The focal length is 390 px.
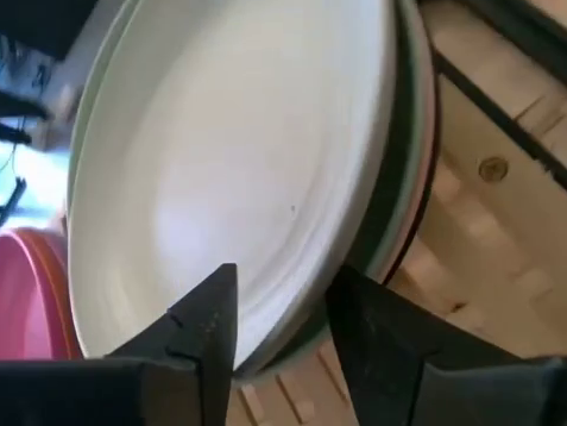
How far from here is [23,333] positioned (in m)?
0.282

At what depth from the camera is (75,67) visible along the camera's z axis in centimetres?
240.9

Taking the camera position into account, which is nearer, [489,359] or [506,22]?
[489,359]

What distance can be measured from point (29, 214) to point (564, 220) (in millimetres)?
3197

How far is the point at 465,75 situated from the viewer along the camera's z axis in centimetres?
30.7

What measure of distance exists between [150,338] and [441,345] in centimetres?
4.8

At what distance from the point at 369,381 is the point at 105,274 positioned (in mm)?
154

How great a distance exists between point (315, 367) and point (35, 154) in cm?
314.0

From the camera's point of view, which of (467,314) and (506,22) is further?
(506,22)

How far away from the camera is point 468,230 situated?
0.148 meters

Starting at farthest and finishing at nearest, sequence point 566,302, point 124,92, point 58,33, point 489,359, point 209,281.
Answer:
point 58,33
point 124,92
point 566,302
point 209,281
point 489,359

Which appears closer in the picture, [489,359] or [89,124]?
[489,359]

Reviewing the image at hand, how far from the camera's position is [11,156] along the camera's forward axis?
9.537 feet

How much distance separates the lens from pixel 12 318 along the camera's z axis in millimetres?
285

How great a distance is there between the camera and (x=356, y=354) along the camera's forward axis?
90 mm

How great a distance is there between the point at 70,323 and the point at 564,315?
21.4cm

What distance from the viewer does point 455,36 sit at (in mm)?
314

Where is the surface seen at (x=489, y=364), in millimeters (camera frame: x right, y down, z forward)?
(30, 22, 59)

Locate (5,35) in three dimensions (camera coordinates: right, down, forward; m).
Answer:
(-1.747, -1.118, 2.264)

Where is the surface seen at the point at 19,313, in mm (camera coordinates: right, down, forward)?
(-205, 78, 282)

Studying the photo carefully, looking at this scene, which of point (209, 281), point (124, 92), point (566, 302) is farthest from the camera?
point (124, 92)

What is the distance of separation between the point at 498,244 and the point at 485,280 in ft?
0.045

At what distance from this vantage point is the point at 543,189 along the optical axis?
0.448ft
